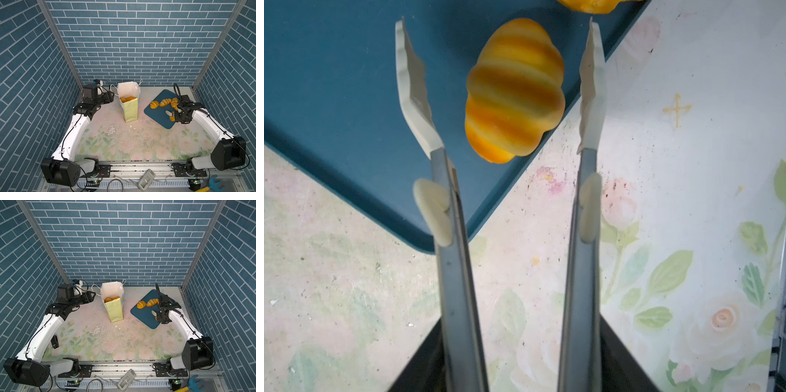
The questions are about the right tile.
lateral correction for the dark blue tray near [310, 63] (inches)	left by 5.8
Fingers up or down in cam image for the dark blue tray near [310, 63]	up
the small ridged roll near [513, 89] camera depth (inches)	5.9
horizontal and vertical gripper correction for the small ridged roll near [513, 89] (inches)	left by 0.0, up by 2.6
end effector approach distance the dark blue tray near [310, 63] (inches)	5.4
